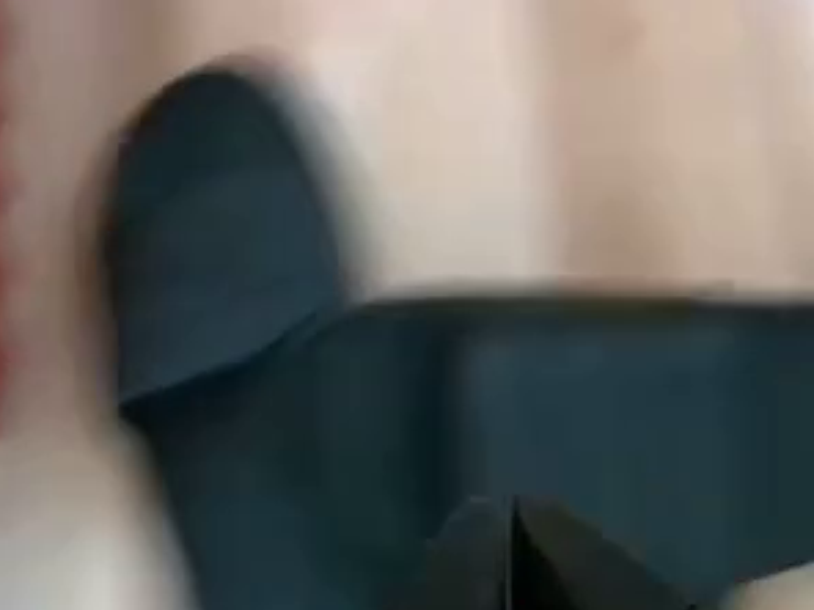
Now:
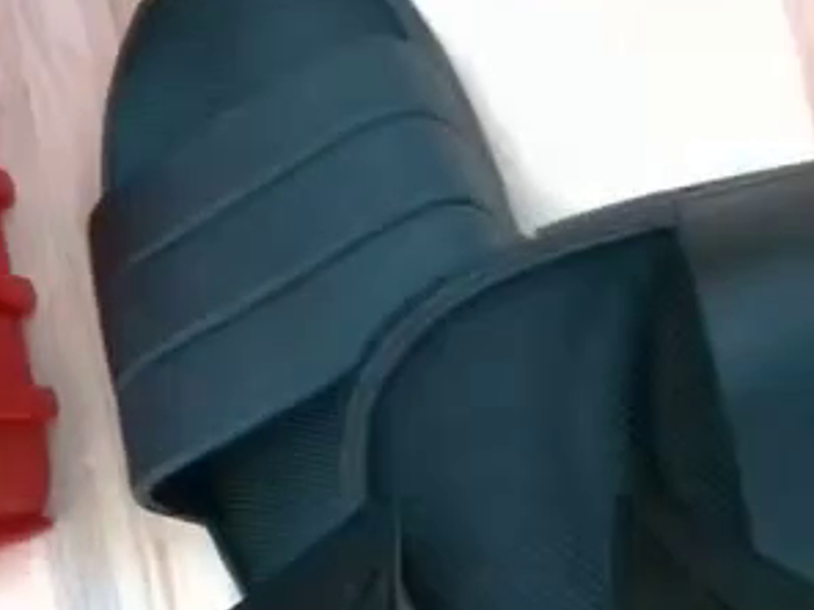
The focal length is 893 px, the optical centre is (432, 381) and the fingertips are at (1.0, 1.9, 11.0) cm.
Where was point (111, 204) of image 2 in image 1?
[121, 226]
